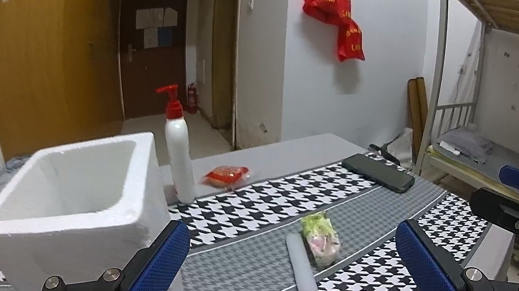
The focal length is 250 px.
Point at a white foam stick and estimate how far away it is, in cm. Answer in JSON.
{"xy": [301, 266], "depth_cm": 28.4}
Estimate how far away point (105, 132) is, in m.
1.812
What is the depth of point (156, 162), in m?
0.261
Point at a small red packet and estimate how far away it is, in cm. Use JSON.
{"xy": [225, 176], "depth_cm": 45.4}
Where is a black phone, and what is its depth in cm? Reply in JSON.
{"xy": [378, 178], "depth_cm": 49.7}
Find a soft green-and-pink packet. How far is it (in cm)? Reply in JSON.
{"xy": [321, 237], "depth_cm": 30.8}
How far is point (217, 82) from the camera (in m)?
2.724
